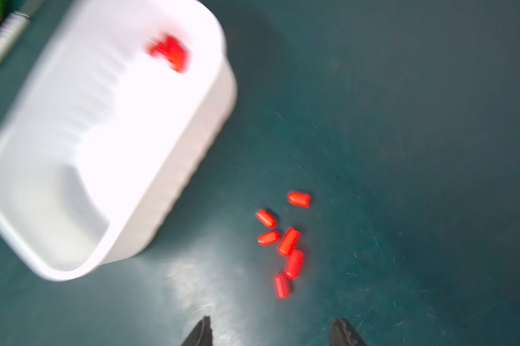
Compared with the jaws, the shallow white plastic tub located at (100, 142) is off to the left.
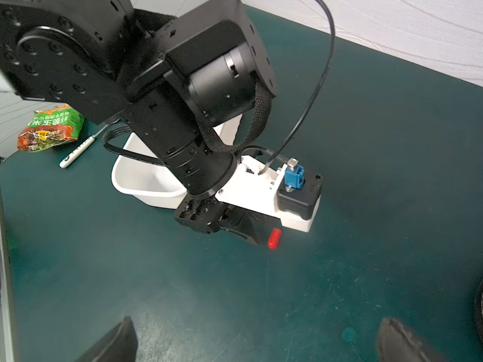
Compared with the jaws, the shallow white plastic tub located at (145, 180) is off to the left.
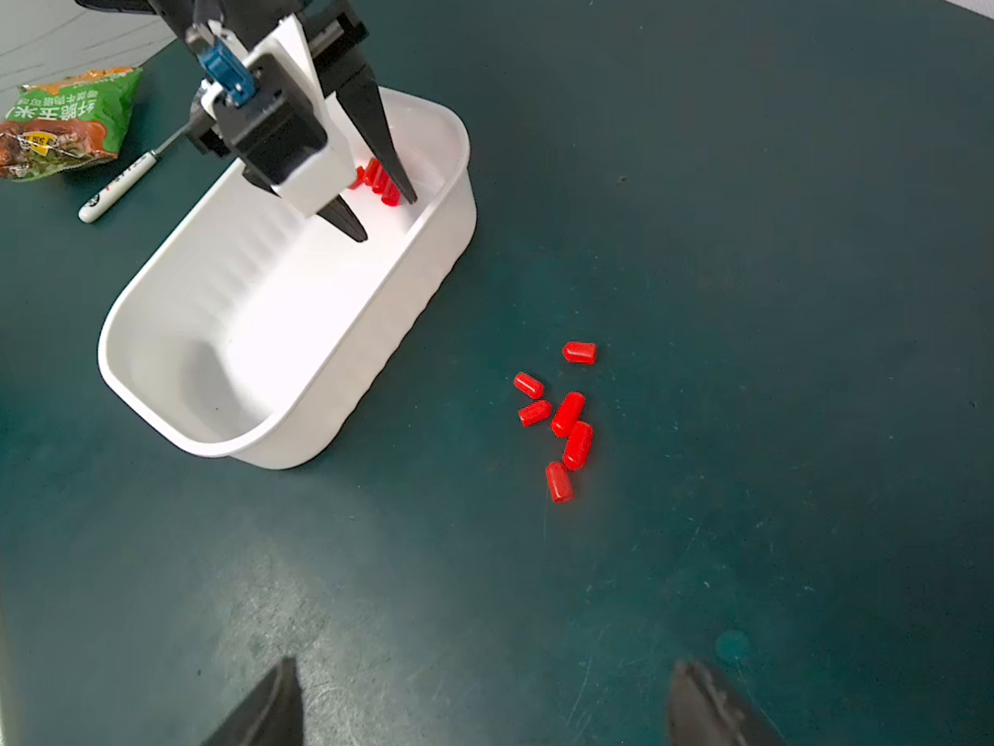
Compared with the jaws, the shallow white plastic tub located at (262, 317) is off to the left.
